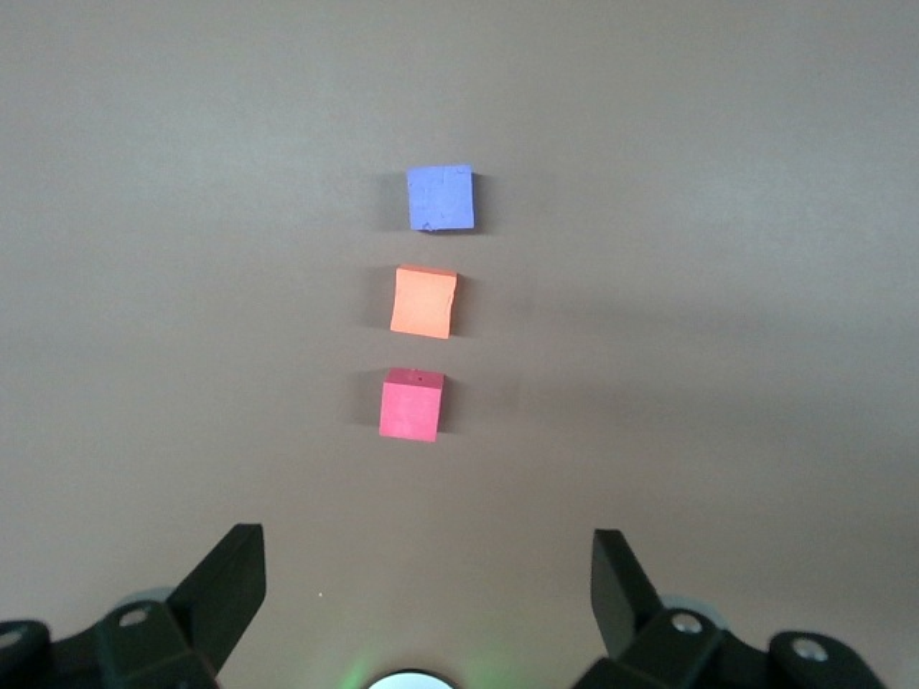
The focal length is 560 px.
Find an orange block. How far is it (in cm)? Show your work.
Location: (425, 290)
Edges: (418, 333), (427, 269)
Apparent size = √((427 - 418)² + (333 - 269)²) = 65 px
Physical size ≈ 6.5 cm
Depth = focal length × physical size / apparent size = 560 × 6.5 / 65 = 56.0 cm
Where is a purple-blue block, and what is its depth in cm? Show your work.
Location: (438, 190)
Edges: (439, 167), (441, 229)
Apparent size = √((441 - 439)² + (229 - 167)²) = 62 px
Physical size ≈ 5.8 cm
Depth = focal length × physical size / apparent size = 560 × 5.8 / 62 = 52.4 cm
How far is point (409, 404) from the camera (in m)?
0.579
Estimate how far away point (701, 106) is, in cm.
56.8
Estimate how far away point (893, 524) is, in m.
0.671
